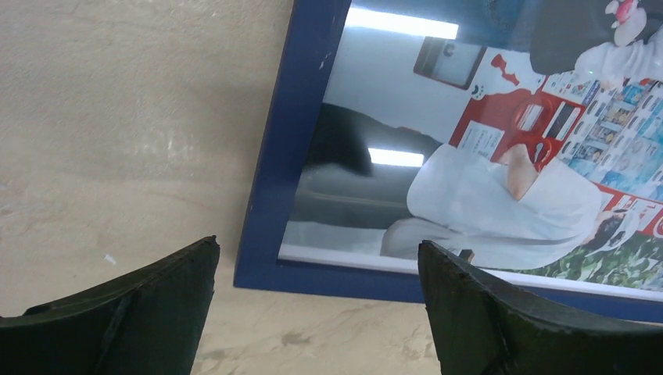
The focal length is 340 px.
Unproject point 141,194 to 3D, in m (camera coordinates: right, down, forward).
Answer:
(-0.101, 0.002, 0.171)

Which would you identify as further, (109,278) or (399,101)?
(109,278)

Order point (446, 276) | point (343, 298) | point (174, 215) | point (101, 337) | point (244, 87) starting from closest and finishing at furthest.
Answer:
point (101, 337) → point (446, 276) → point (244, 87) → point (174, 215) → point (343, 298)

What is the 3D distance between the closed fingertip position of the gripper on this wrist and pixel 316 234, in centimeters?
4.1

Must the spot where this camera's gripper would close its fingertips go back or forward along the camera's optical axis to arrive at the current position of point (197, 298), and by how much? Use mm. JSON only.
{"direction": "back", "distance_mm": 27}

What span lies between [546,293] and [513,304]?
0.221 metres

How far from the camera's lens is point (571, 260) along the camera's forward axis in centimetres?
24.8

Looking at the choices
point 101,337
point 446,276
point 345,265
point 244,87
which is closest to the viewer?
point 101,337

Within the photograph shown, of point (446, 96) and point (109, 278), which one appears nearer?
point (446, 96)

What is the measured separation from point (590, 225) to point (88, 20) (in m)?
0.309

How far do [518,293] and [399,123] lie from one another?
0.105 m

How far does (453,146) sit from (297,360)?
0.199m

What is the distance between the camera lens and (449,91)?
0.169m

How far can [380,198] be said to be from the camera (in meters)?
0.189

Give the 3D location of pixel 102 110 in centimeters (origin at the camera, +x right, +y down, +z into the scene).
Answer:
(-10.5, -3.6, 14.9)

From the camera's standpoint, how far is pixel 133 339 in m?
0.083

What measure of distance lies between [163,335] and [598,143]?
0.798 feet

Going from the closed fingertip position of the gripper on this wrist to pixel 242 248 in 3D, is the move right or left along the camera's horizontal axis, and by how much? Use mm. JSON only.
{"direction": "left", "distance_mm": 42}

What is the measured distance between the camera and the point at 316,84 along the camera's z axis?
0.150 metres

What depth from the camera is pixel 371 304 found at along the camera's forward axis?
0.800 ft

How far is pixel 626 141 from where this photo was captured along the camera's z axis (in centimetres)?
20.2

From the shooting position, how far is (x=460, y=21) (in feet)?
0.491

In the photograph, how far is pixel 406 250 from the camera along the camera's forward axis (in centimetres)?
20.9

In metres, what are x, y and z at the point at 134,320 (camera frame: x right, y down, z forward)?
(-0.051, 0.033, 0.083)

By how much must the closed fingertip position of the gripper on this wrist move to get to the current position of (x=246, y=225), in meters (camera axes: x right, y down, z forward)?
(-0.039, -0.006, 0.025)

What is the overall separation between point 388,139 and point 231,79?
8.1cm

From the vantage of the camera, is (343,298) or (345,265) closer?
(345,265)
